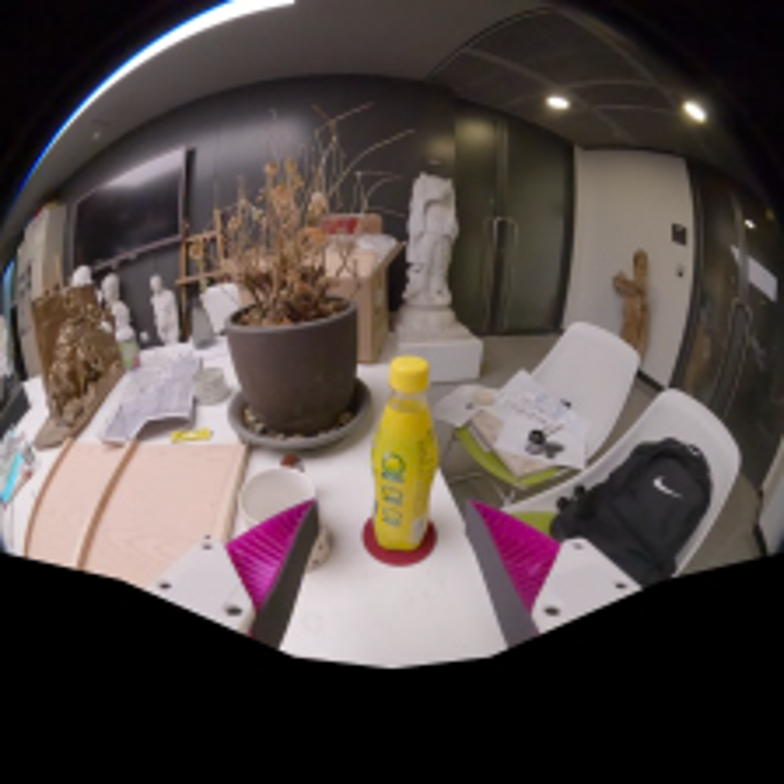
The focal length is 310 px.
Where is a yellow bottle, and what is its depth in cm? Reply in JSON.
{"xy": [404, 446], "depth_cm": 24.3}
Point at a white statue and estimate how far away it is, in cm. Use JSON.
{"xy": [166, 320], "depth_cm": 192.1}
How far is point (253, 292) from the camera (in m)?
0.463
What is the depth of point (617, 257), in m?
2.401
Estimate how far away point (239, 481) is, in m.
0.400
